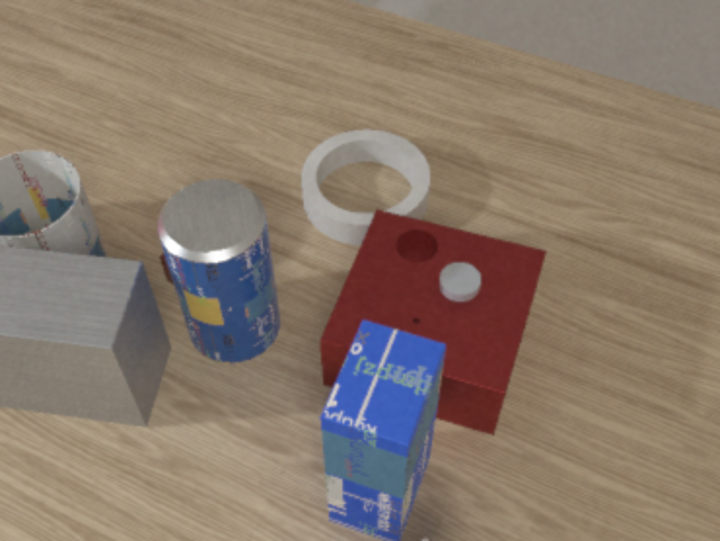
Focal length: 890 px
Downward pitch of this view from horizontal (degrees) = 53°
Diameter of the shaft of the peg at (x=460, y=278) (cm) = 3 cm
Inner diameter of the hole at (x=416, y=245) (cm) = 3 cm
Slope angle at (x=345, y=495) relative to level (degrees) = 90°
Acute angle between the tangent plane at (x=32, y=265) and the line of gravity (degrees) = 90°
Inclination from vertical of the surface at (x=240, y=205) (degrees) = 90°
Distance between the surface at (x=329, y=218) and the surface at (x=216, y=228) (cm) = 15 cm
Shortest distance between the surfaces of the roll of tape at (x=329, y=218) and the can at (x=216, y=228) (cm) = 7 cm
